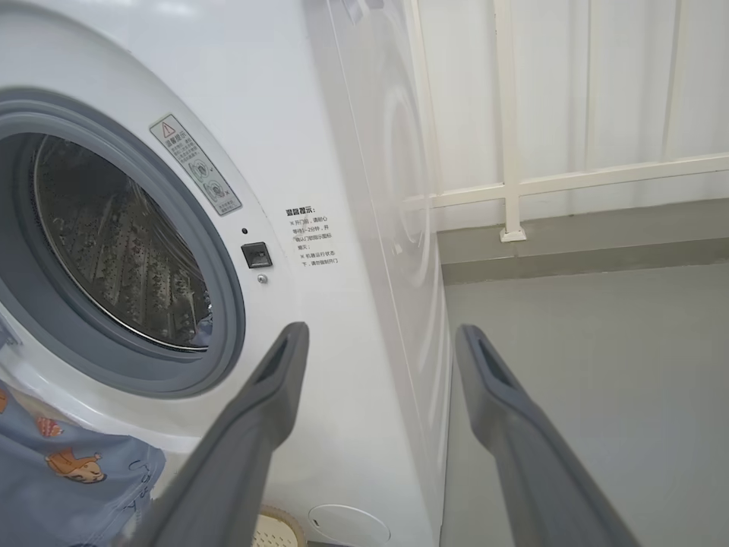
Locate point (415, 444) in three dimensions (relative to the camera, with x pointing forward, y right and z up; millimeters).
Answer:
(361, 51, -167)

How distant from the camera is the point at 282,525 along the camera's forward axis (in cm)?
42.5

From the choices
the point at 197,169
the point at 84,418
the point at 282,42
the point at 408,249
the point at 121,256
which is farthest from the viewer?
the point at 121,256

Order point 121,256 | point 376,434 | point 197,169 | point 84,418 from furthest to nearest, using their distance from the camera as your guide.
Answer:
point 121,256
point 84,418
point 376,434
point 197,169

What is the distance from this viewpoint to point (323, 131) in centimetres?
21.9

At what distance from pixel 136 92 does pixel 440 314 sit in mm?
493

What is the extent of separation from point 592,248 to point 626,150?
0.777 ft

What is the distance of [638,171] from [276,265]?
903 mm

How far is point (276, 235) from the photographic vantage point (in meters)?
0.261

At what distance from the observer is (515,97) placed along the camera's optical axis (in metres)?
0.804

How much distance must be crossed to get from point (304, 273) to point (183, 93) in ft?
0.456

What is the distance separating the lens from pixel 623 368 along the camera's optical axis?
0.621 metres

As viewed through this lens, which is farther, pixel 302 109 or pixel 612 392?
pixel 612 392

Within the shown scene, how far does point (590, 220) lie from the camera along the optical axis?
96.3 cm

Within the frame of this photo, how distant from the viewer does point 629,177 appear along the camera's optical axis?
2.730 ft

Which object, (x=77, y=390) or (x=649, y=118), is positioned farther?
(x=649, y=118)

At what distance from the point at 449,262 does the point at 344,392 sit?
2.199ft

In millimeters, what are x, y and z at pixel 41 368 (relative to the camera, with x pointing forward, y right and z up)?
(476, -419, -123)

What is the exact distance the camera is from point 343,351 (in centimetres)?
29.8

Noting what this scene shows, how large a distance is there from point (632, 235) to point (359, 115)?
870mm

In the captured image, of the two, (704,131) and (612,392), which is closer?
(612,392)

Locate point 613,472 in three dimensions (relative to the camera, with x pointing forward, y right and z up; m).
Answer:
(0.482, 0.336, -0.269)

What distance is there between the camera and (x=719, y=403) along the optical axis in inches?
20.46
